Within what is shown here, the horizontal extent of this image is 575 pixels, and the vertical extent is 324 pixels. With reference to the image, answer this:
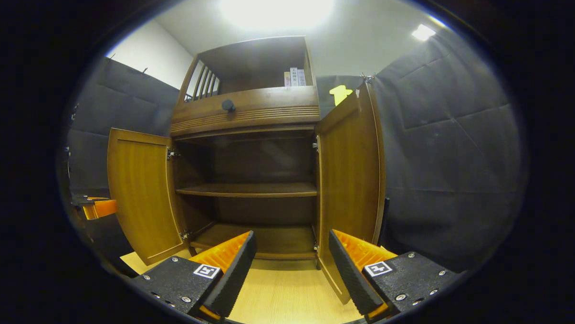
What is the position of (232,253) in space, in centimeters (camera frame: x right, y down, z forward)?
(-4.5, 8.2, 9.8)

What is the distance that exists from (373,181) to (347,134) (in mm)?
111

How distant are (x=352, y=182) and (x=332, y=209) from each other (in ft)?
0.439

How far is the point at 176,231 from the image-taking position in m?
0.433

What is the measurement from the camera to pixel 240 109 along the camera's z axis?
462 millimetres

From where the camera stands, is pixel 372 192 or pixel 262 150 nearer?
pixel 372 192

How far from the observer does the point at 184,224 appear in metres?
0.492

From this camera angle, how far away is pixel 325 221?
15.57 inches

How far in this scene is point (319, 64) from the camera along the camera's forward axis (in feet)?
4.082

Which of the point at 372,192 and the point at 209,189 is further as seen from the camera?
the point at 209,189

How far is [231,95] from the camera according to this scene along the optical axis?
18.48 inches

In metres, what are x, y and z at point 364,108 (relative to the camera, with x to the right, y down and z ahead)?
(0.104, -0.083, 0.177)

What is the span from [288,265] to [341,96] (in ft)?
4.701

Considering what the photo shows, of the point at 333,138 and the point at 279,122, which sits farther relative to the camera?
the point at 279,122

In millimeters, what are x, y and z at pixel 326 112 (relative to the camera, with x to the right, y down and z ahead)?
(325, -481, 1213)

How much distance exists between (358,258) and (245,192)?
43.2 centimetres

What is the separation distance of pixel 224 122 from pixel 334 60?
1.465 metres

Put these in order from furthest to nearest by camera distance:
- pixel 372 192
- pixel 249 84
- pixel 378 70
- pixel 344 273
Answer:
pixel 378 70 > pixel 249 84 > pixel 372 192 > pixel 344 273

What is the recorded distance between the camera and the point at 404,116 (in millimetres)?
668

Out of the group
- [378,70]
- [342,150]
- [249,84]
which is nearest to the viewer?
[342,150]

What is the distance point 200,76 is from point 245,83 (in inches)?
11.45

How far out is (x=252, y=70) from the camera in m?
0.748

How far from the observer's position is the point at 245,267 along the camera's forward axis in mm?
94
